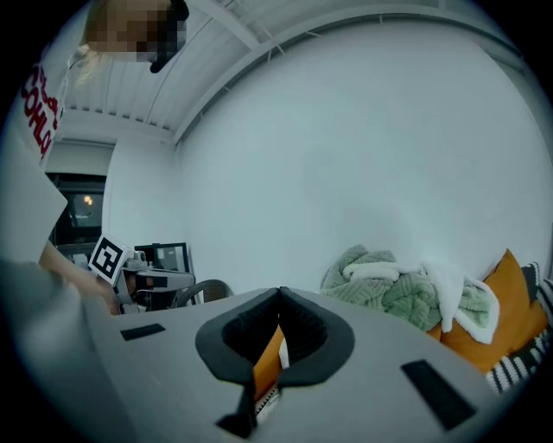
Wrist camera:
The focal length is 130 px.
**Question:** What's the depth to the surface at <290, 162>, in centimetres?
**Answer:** ~71.9 cm

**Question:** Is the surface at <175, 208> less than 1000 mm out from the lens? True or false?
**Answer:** false

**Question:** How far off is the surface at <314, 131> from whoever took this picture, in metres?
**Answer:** ~0.631 m

